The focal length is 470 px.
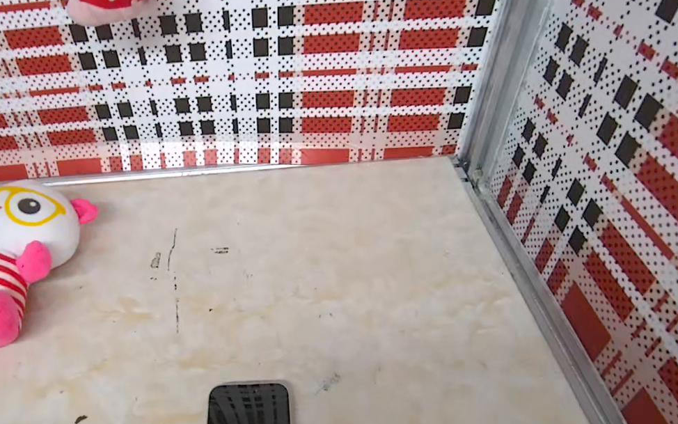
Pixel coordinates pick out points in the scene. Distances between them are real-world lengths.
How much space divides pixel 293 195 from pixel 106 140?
28.2 centimetres

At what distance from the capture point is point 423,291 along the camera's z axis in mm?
509

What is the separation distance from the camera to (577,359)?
1.653ft

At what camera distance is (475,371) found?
0.444 metres

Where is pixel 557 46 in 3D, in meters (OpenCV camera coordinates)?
(0.218, -0.157, 0.571)

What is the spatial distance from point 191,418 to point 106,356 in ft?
0.359

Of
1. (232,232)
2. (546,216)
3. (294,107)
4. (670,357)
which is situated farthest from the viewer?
(294,107)

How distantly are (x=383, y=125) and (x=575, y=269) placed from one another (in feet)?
0.921

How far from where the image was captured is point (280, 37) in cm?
58.7

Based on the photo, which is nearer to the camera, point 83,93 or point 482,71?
point 83,93

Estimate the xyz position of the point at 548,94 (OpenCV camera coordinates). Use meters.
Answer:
(0.217, -0.116, 0.587)

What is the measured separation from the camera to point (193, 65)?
58.9 cm

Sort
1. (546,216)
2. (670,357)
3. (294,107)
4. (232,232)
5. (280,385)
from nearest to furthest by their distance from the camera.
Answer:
(280,385) < (670,357) < (232,232) < (546,216) < (294,107)

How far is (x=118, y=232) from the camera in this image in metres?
0.532

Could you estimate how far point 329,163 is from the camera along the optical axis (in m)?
0.700

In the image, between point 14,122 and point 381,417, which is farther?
point 14,122

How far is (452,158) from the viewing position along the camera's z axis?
709 millimetres

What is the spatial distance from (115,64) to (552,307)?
570mm

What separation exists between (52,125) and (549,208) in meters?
0.633

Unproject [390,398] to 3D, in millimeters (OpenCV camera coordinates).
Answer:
(42, 153, 416)

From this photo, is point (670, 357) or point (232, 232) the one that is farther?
point (232, 232)

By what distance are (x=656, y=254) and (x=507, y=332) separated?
0.126m

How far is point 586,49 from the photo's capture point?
52.4 centimetres
